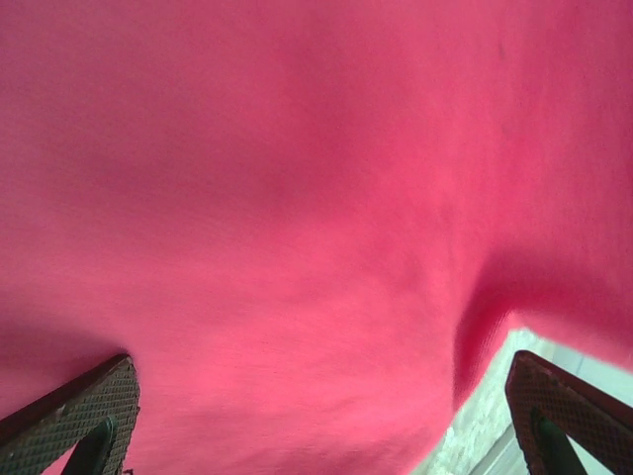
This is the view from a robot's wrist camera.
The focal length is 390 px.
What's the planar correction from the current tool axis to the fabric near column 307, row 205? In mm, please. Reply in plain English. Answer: 4 mm to the left and 29 mm up to line up with the fabric near column 307, row 205.
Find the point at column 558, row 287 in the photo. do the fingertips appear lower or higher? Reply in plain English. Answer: In the photo, the fingertips appear lower than the point at column 558, row 287.
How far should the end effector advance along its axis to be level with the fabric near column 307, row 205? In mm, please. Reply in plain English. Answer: 39 mm from the fingertips.
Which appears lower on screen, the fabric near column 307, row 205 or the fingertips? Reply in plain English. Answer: In the camera image, the fingertips appear lower than the fabric near column 307, row 205.
